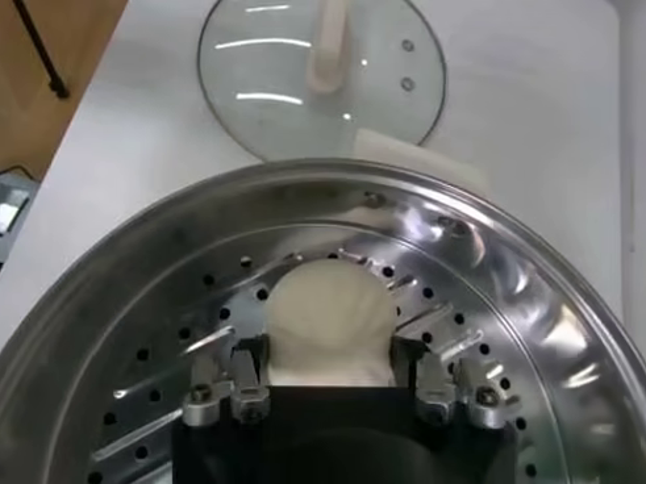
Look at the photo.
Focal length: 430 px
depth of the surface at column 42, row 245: 0.387 m.
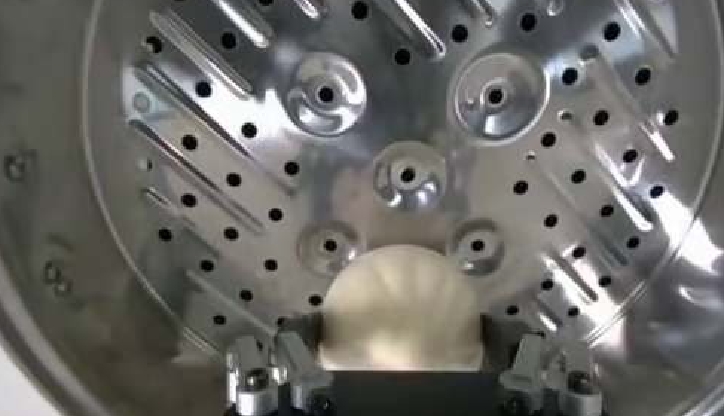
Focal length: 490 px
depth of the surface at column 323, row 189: 0.226 m.
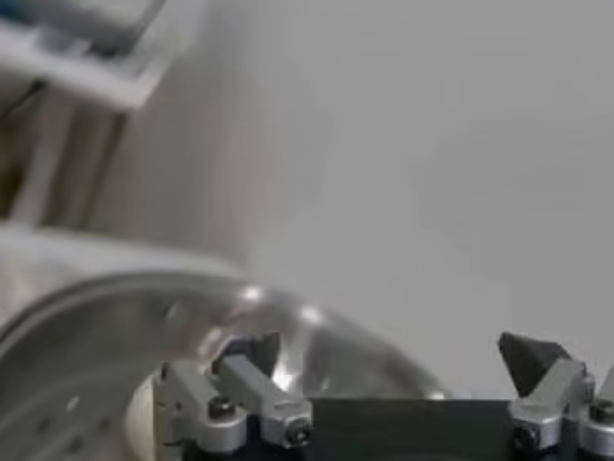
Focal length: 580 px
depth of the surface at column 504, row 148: 0.623 m.
